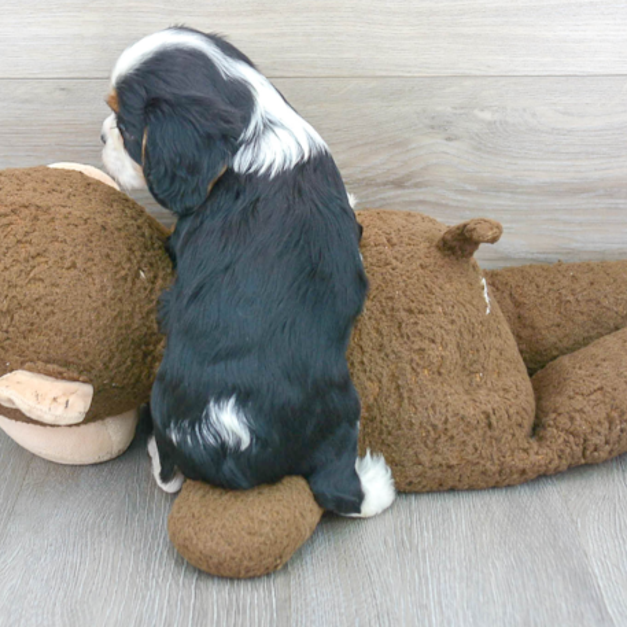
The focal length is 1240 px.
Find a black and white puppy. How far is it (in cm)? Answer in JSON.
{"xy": [247, 275], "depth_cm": 66.5}
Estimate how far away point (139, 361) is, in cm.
71.7
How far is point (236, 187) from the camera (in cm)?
67.5
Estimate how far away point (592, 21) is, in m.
0.819
